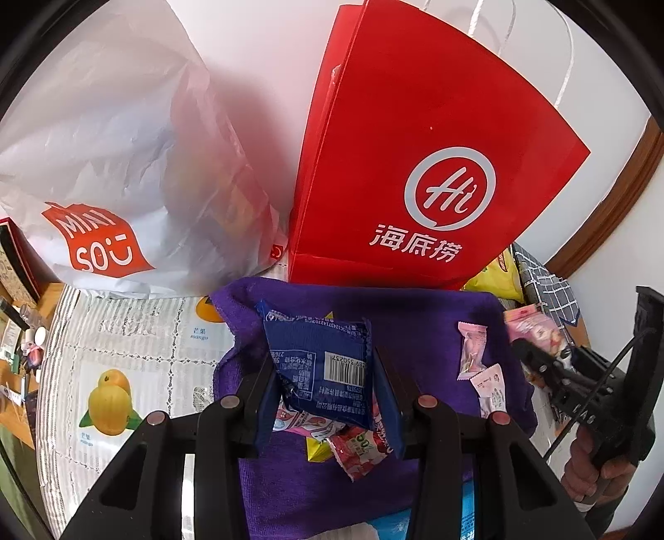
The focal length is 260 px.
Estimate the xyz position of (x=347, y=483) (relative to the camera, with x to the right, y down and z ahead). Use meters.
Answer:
(0.017, 0.162, 0.168)

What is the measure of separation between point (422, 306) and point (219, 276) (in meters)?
0.219

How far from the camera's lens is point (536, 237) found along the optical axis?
41.7 cm

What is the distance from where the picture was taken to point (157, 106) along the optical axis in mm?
80

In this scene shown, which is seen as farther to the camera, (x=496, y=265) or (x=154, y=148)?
(x=496, y=265)

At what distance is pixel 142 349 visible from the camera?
19.2cm

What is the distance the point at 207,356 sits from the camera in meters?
0.208

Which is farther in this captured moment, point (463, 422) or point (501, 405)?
point (501, 405)

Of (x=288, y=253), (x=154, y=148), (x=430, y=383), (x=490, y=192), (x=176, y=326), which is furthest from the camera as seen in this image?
(x=288, y=253)

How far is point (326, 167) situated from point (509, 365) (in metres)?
0.317

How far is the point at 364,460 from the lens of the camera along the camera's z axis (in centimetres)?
16.6

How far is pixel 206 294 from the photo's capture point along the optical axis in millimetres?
228

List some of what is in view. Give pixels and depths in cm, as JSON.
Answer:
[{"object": "purple towel", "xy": [415, 316], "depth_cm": 28.4}, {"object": "fruit-print tablecloth", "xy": [137, 357], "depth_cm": 18.6}]

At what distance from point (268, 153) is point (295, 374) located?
0.242 m

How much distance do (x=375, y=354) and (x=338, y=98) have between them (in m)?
0.140

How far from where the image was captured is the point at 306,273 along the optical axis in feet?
0.851

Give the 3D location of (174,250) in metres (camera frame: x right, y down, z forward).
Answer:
(-0.107, -0.027, 0.154)

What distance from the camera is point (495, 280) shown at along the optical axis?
12.92 inches
